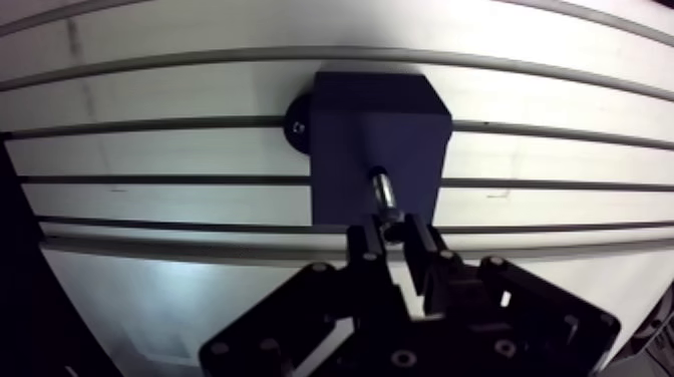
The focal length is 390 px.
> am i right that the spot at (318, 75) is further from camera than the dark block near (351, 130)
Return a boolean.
true
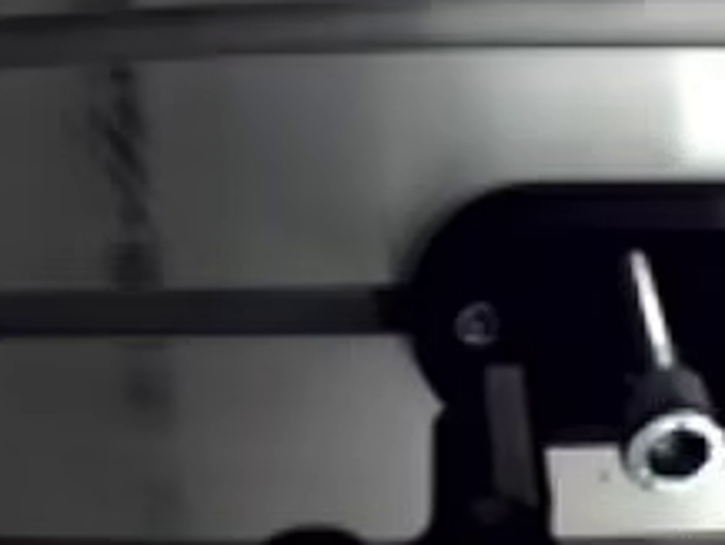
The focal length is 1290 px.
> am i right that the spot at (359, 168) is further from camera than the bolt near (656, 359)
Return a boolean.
true
